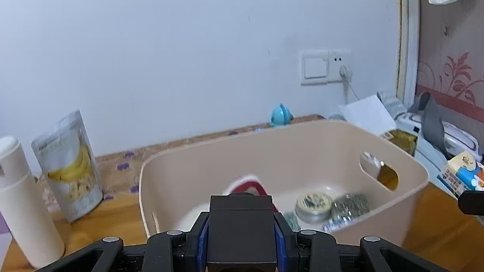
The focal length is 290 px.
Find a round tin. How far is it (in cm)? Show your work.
Pixel: (311, 208)
Edge pixels: (296, 203), (330, 211)
Apparent size = √((330 - 296)² + (211 - 203)²) = 35 px
Real size ≈ 5.0 cm
Depth = focal length · real size / apparent size = 290 · 5.0 / 35 = 41.4 cm
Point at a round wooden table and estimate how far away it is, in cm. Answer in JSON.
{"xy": [476, 254], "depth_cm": 28.7}
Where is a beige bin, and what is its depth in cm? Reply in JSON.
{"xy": [411, 174], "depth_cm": 30.5}
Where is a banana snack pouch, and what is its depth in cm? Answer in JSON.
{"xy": [68, 163], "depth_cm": 41.0}
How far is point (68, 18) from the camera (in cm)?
49.3
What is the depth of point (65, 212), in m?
0.41
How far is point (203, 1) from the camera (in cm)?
58.5
